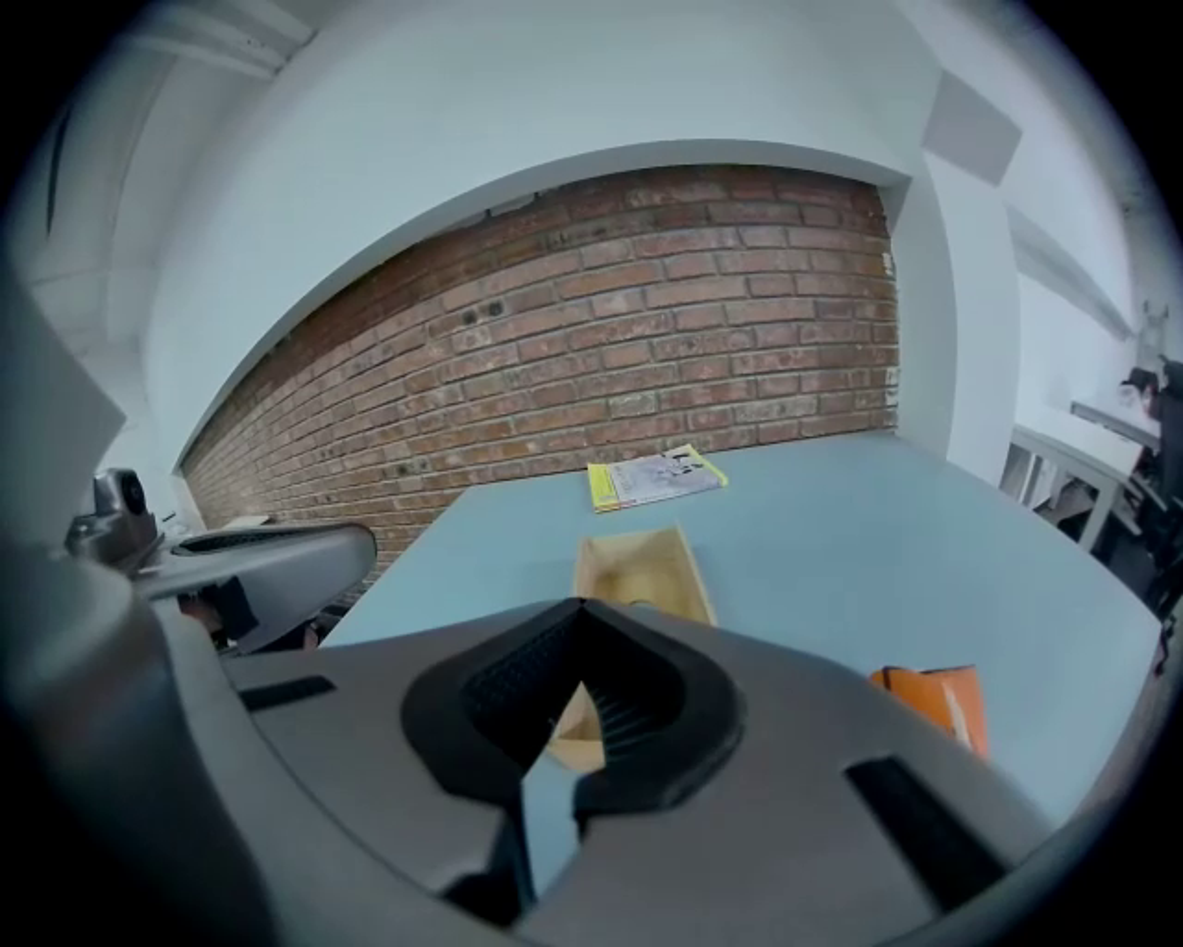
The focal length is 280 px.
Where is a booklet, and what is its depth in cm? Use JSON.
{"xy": [679, 472], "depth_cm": 56.7}
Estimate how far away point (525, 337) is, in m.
0.620
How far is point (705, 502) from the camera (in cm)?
47.3
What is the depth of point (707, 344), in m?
0.580
